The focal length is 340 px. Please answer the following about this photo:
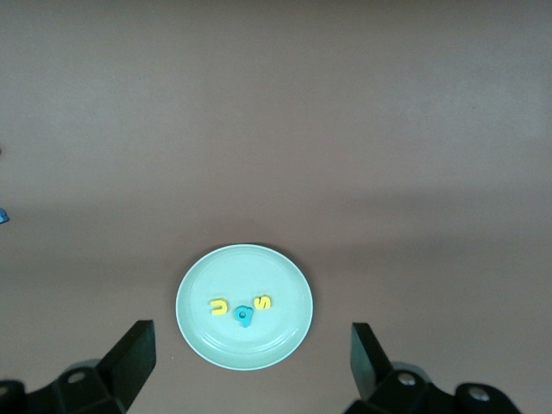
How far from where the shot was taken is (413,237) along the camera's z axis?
49.4 centimetres

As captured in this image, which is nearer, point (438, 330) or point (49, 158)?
point (49, 158)

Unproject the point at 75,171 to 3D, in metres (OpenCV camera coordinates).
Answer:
(-0.283, -0.052, 0.462)

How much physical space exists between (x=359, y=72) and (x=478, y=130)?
0.619 ft

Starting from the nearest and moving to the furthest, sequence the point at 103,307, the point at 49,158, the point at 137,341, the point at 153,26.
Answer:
the point at 137,341, the point at 153,26, the point at 49,158, the point at 103,307

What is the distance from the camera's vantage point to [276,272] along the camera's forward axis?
0.493 metres

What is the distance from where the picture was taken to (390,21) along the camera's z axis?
1.433 ft

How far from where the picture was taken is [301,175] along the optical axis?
472 mm

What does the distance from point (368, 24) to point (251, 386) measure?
0.563m

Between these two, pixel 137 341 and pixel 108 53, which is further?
pixel 108 53

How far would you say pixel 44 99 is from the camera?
44.3 centimetres

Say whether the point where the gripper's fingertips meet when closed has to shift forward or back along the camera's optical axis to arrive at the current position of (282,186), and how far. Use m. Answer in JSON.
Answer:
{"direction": "forward", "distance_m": 0.311}

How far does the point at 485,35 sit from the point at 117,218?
56.6 cm

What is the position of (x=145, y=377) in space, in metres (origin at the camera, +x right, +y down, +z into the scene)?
(-0.056, 0.072, 0.140)

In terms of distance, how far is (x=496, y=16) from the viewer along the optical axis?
439 millimetres

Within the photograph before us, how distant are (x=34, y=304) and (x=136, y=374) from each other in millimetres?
488

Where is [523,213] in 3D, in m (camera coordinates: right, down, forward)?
(0.366, 0.008, 0.492)

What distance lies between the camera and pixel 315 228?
48.7 cm

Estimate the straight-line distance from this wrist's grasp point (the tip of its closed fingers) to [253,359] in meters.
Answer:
0.385

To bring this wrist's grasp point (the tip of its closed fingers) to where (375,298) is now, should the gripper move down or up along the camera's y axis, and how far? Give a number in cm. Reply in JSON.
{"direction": "down", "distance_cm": 7.9}

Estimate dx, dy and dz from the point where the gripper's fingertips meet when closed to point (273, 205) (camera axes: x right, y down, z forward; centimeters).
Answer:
(0.5, -6.4, 31.5)

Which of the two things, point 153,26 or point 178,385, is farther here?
point 178,385

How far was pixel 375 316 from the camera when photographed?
51.6 centimetres

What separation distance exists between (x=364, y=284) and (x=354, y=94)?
0.907ft

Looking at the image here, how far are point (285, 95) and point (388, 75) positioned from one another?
14.3 centimetres

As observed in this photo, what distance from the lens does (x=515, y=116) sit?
18.28 inches

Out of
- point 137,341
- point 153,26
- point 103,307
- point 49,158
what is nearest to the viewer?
point 137,341
